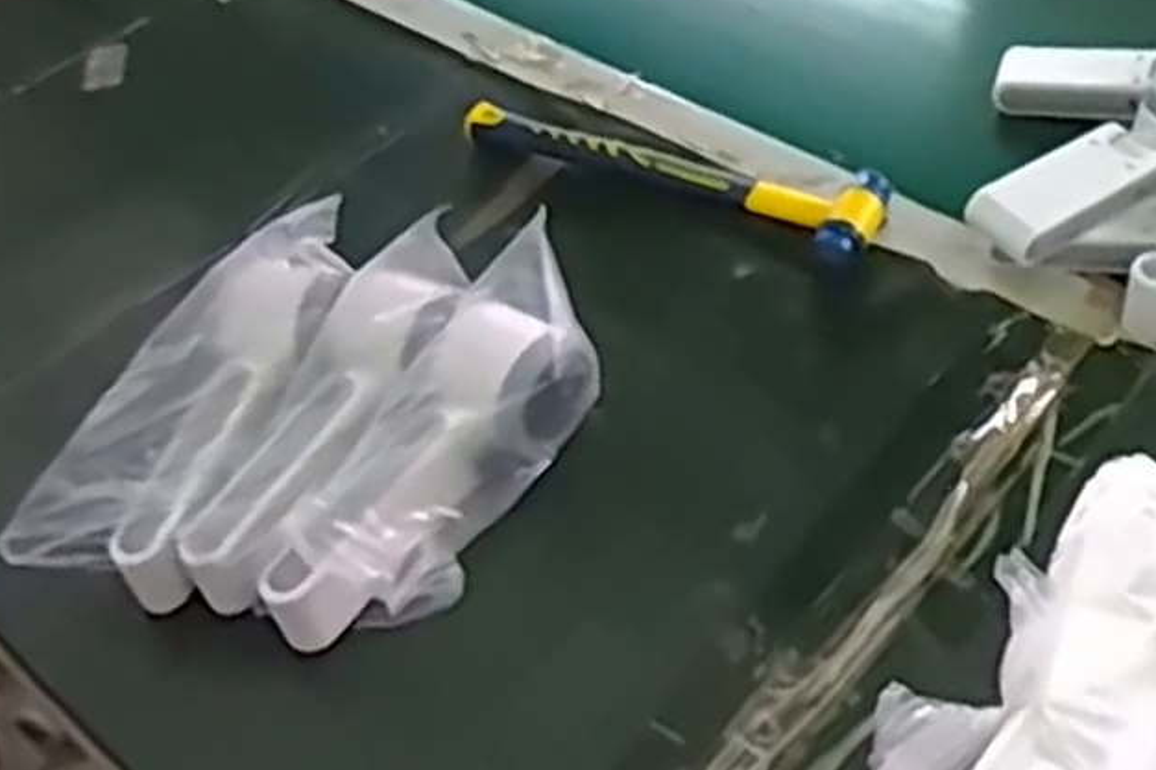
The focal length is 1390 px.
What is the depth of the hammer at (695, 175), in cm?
75.5
